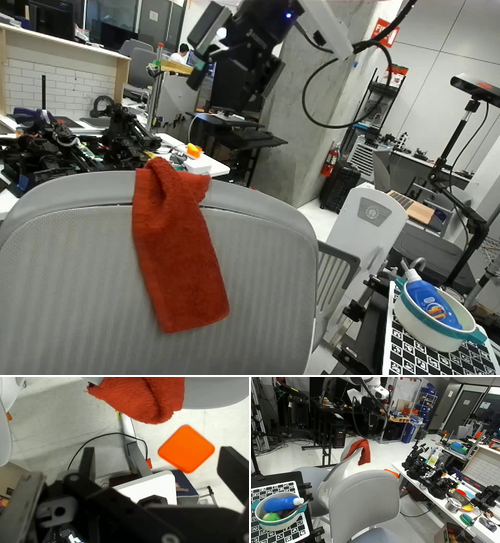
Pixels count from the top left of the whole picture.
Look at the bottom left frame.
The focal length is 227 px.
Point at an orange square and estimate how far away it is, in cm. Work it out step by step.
Position in the image: (186, 448)
Edges: (171, 464), (201, 435)
Apparent size = sqrt((201 - 171)**2 + (464 - 435)**2) = 42 px
Real size ~ 30.2 cm
Depth = focal length * real size / apparent size = 227 * 30.2 / 42 = 163.2 cm
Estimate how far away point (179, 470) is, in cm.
169.9
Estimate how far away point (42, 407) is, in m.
1.237
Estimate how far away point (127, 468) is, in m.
1.564
